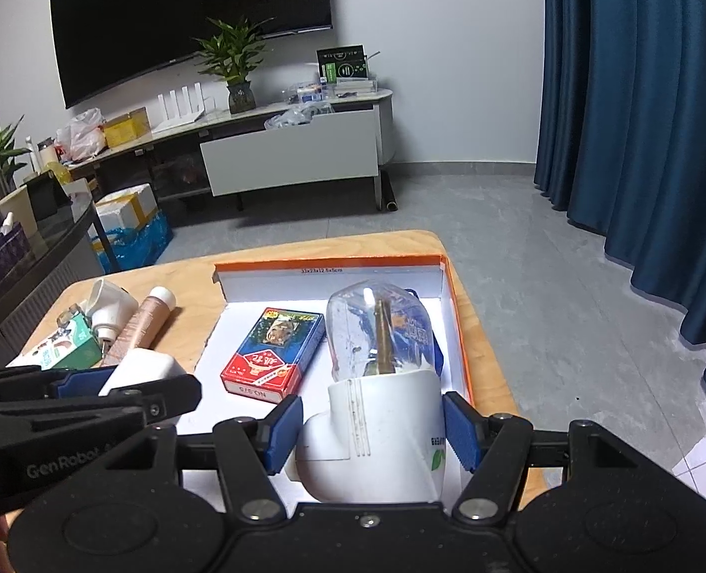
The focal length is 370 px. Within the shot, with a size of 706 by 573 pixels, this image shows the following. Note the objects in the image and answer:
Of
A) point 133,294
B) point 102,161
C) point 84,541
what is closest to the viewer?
point 84,541

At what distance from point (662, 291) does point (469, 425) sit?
1110 mm

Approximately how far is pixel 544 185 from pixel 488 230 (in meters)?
0.463

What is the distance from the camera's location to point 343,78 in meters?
1.314

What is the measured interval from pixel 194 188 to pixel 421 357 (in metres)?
1.468

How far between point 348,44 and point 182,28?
2.358 ft

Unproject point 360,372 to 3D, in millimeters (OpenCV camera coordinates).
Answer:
(3, 29, 123)

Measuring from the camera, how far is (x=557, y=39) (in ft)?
3.385

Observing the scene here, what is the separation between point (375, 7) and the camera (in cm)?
120.2

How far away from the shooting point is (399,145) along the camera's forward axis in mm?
1594

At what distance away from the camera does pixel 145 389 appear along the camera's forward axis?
13.1 cm

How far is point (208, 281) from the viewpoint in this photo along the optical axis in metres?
0.429

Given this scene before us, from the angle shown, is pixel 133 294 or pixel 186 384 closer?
pixel 186 384

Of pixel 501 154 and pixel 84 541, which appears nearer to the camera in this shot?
pixel 84 541

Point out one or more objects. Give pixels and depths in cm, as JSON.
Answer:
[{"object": "white plug-in vaporizer", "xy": [382, 431], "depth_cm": 10.9}]

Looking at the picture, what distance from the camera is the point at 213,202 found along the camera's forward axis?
166.1 cm

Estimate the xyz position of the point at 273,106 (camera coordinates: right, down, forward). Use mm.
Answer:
(-299, -677, 1267)

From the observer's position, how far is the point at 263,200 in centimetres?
160.0
